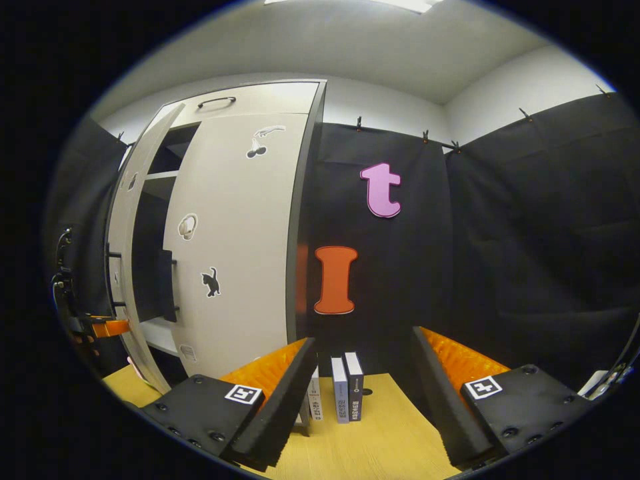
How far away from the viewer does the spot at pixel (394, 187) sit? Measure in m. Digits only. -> 0.87
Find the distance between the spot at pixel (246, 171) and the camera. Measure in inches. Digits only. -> 14
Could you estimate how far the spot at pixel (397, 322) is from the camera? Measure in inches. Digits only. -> 30
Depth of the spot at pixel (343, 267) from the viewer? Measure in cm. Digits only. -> 79
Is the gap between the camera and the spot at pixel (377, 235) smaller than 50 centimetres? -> No
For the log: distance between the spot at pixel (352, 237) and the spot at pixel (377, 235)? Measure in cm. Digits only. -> 10
